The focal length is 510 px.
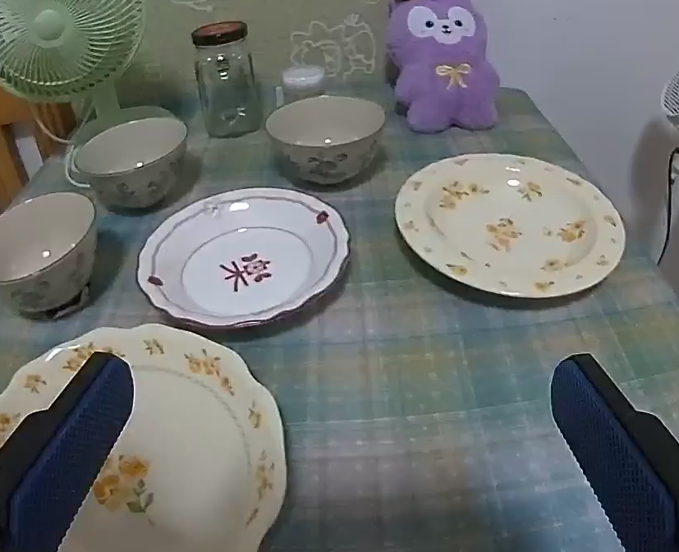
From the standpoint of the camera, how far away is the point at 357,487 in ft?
0.920

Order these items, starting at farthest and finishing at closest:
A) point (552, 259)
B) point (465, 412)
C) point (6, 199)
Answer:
point (6, 199)
point (552, 259)
point (465, 412)

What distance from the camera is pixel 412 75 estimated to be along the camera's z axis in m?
0.589

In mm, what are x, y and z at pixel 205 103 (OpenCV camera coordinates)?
(-169, -212, 595)

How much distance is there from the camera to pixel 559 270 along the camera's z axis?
14.29 inches

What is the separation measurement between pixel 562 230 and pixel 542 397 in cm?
18.1

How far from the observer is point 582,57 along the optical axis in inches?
26.89

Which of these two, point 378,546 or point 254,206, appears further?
point 254,206

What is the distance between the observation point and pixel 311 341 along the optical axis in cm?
36.8

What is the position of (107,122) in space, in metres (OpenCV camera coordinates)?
(-0.313, -0.197, 0.606)

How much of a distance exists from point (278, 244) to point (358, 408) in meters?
0.179

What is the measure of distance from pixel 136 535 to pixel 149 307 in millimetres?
200

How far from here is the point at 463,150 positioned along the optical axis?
56.8cm

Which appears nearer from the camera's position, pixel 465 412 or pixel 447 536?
pixel 447 536

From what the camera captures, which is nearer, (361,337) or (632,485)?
(632,485)

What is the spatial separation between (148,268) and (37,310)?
10.5cm

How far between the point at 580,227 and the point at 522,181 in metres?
0.083

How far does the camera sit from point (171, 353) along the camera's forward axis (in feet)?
1.082

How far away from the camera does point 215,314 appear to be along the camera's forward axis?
0.382 m

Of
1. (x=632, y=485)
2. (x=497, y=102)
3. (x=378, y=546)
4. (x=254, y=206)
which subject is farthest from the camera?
(x=497, y=102)

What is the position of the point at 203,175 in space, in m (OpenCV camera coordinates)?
(-0.157, -0.113, 0.560)

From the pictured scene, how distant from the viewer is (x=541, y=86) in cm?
71.9

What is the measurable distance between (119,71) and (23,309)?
301 millimetres
